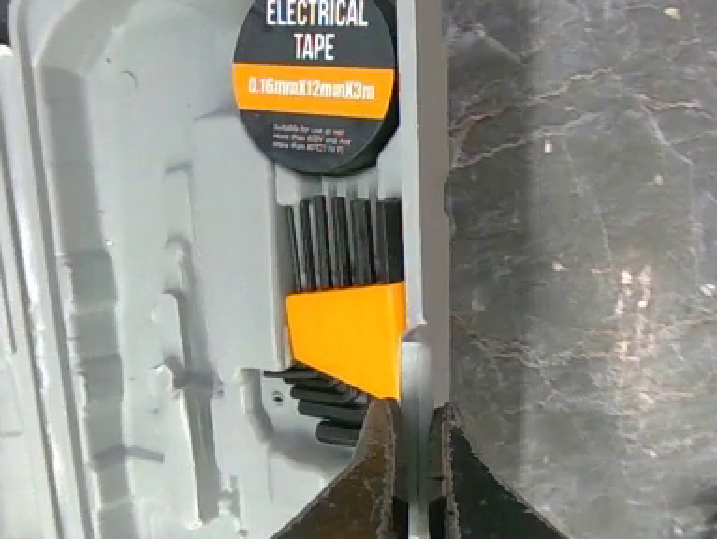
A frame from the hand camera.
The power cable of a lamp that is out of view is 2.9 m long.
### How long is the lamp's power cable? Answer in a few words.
2.9 m

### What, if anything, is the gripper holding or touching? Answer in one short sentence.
The gripper is holding the edge of the grey plastic case.

### Find the distance between the case at pixel (431, 163) and the camera. Use cm. Leave out the unit.
14.9

### I need to know which of the orange holder at pixel (345, 334) and the spot at pixel (697, 305) is farther from the camera.
spot at pixel (697, 305)

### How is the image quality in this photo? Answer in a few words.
Slightly soft and low resolution

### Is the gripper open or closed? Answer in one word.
Closed

